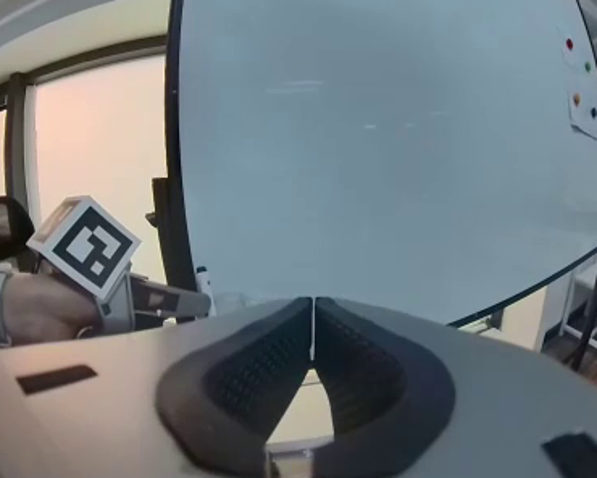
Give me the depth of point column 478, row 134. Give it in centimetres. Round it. Approximately 34 centimetres
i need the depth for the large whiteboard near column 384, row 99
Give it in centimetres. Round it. Approximately 31 centimetres
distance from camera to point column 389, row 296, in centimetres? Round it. Approximately 39 centimetres
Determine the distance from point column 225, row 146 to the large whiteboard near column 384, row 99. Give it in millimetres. Approximately 242 millimetres
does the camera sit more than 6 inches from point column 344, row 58 Yes
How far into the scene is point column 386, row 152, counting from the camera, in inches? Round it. Approximately 13 inches
